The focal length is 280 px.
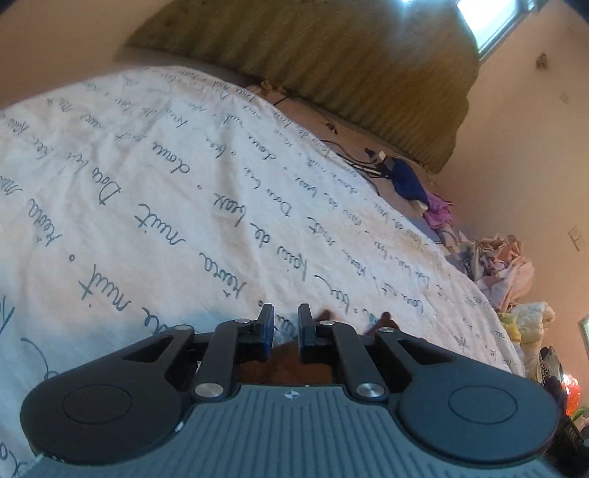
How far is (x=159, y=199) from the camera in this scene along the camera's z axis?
204 mm

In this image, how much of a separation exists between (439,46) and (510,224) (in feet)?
4.616

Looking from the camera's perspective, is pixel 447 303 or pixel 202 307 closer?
pixel 202 307

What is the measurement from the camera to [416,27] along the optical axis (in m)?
0.695

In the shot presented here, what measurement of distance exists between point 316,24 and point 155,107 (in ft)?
2.106

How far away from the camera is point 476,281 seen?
82.7 cm

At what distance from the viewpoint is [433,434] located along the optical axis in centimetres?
4.2

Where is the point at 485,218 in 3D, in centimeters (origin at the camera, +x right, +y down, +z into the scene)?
(147.5, -21.8, 168.5)

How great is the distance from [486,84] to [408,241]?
1722mm

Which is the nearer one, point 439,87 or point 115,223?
point 115,223

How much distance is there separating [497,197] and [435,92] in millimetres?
1072

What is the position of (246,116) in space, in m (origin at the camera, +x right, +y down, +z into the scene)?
(-0.061, -0.186, 0.355)

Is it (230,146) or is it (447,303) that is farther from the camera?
(447,303)

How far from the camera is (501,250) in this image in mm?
859

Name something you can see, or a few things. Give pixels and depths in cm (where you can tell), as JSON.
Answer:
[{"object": "blanket", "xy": [184, 205], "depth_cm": 21.6}, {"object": "garment", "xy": [294, 368]}]

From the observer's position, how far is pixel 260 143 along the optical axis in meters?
0.344

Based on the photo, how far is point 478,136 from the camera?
170.7cm

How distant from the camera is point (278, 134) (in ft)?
1.275
